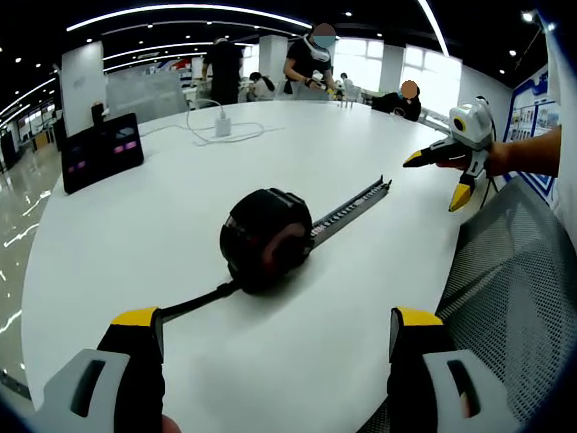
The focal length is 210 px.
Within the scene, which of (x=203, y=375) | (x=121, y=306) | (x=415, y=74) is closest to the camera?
(x=203, y=375)

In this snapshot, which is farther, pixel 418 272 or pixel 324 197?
pixel 324 197

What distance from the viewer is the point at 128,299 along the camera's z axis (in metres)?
0.165

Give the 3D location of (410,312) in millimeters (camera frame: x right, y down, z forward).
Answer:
(65, 51, 90)

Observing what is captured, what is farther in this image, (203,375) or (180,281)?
(180,281)

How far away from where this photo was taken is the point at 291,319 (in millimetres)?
178

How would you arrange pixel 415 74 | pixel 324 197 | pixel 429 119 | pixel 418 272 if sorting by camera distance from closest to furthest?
pixel 418 272
pixel 324 197
pixel 429 119
pixel 415 74

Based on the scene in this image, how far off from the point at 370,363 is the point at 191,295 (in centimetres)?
18.1

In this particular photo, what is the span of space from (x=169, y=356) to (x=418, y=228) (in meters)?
0.365

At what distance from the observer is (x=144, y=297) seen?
17.2cm

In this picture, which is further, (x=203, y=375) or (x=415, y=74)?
(x=415, y=74)

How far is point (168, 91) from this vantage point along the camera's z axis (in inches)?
36.04

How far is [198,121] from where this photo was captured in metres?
0.747

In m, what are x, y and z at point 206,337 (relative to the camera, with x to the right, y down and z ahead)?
(-0.071, 0.106, 0.153)

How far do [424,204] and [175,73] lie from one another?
1357 mm

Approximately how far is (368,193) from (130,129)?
1.805 feet

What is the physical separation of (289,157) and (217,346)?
16.12 inches

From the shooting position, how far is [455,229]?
29.7 centimetres

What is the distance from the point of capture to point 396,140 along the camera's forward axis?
0.744 meters

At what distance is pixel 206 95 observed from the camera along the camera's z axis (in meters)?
2.519

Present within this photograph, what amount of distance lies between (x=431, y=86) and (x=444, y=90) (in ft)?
1.178

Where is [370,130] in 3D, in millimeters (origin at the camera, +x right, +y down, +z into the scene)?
(360, -374, 820)

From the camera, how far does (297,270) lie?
22.4cm
